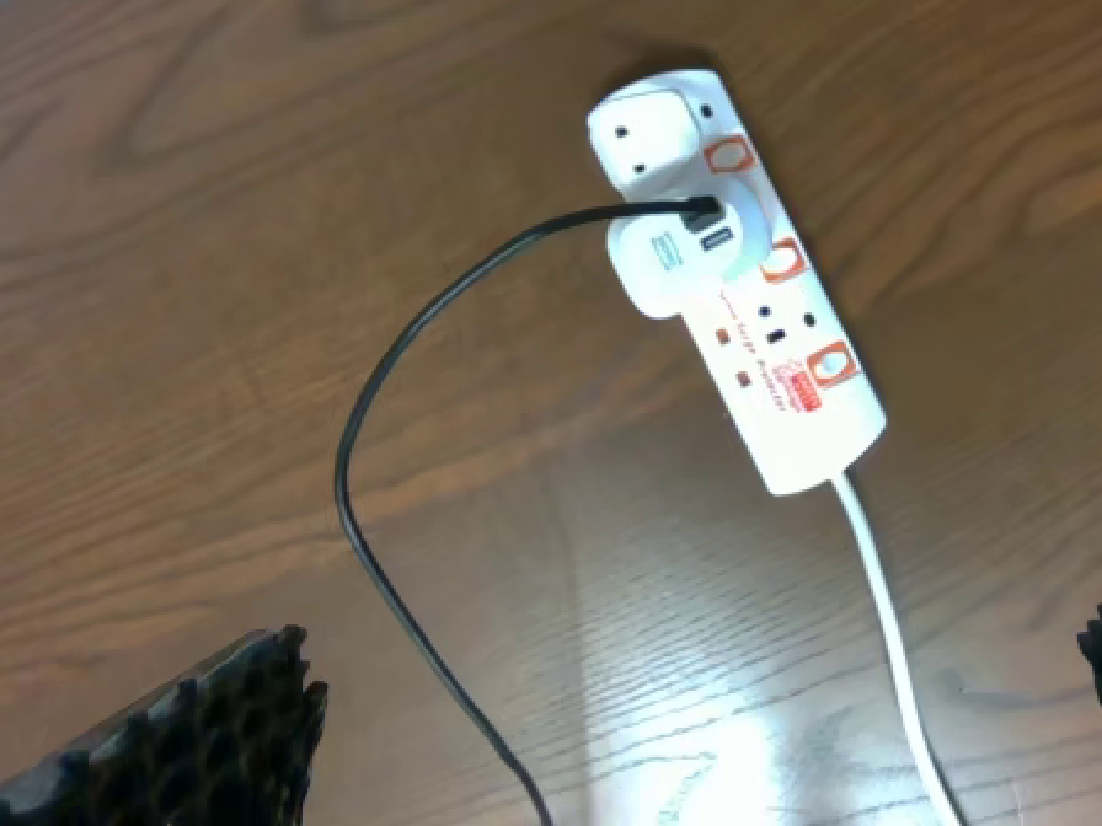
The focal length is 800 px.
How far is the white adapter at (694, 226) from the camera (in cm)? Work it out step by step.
Physical size ≈ 20.3 cm
Endpoints: (625, 90), (823, 480)
Size in the image = √((823 − 625)² + (480 − 90)²) = 437 px
Depth = focal length × physical size ÷ size in the image = 800 × 20.3 ÷ 437 = 37.2 cm
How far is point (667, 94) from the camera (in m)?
0.36
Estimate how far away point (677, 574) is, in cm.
41.0
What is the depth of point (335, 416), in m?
0.42
